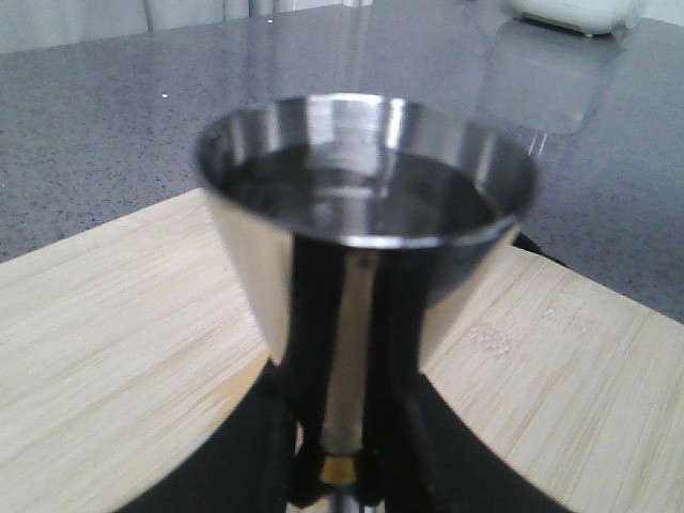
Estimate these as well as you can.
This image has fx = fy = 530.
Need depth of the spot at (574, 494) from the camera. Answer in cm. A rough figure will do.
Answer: 19 centimeters
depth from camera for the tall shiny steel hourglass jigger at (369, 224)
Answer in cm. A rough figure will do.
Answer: 9 centimeters
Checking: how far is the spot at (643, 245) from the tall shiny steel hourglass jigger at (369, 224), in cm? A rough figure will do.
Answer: 34 centimeters
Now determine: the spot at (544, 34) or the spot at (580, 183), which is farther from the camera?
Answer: the spot at (544, 34)
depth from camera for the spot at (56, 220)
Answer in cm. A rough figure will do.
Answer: 30 centimeters
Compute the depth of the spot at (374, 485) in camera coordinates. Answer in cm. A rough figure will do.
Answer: 7 centimeters
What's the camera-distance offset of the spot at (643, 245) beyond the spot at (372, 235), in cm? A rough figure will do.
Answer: 27 centimeters
